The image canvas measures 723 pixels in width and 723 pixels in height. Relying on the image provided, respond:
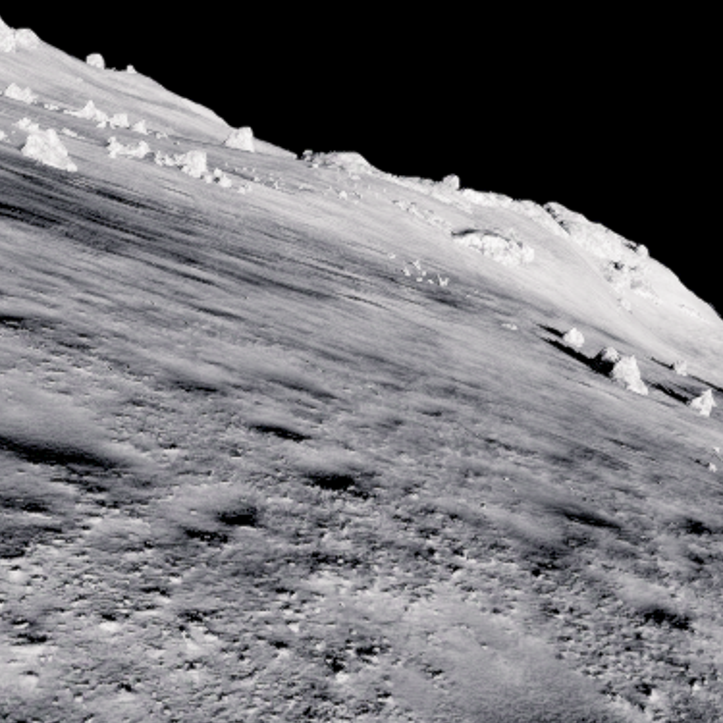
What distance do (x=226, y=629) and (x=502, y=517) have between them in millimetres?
3703

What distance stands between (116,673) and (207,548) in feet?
4.00

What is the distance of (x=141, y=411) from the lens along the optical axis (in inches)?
226

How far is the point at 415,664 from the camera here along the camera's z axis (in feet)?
11.5

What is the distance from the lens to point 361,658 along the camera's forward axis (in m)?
3.41

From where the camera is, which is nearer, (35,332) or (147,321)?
(35,332)

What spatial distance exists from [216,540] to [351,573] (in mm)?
961

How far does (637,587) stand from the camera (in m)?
5.70

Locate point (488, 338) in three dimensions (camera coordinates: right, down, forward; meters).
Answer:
(4.81, -0.76, 23.06)

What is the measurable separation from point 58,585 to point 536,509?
16.9ft

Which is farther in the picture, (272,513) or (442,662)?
(272,513)

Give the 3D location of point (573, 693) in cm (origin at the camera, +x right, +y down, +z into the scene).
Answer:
(138, 216, 375)

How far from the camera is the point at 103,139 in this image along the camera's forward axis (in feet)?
131

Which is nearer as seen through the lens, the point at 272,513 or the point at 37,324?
the point at 272,513

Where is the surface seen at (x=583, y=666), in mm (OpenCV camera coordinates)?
(1569, 2158, 4080)

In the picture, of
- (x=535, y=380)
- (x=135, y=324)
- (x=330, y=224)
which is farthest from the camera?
(x=330, y=224)

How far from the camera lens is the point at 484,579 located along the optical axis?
190 inches

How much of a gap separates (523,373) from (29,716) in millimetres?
16982

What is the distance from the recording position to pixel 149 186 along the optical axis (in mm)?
29457

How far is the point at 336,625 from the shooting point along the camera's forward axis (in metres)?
3.63

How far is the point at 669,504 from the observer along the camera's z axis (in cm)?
935

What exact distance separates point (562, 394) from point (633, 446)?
12.7ft

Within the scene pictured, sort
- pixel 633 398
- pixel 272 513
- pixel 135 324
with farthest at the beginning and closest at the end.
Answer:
1. pixel 633 398
2. pixel 135 324
3. pixel 272 513
